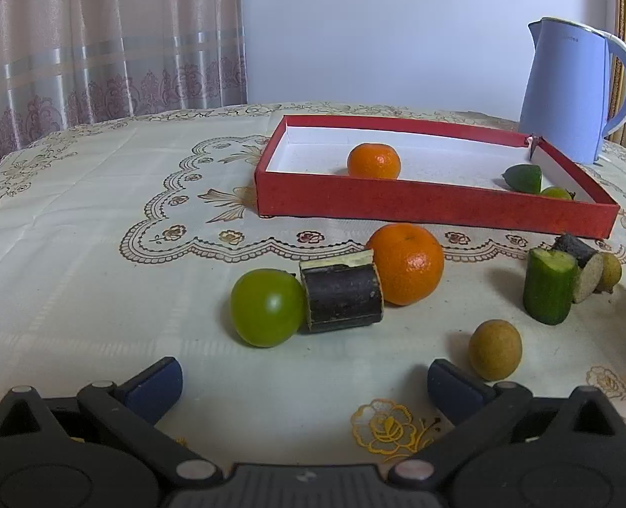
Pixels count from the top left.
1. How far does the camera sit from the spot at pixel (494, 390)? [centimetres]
Roughly 9 centimeters
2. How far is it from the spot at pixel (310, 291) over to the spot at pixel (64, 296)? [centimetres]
Roughly 15 centimeters
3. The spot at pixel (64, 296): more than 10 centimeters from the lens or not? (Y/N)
Y
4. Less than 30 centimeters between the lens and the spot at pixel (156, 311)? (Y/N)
Y
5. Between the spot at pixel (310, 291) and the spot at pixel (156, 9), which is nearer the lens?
The spot at pixel (310, 291)
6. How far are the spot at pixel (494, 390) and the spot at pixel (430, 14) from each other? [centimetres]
Roughly 116 centimeters
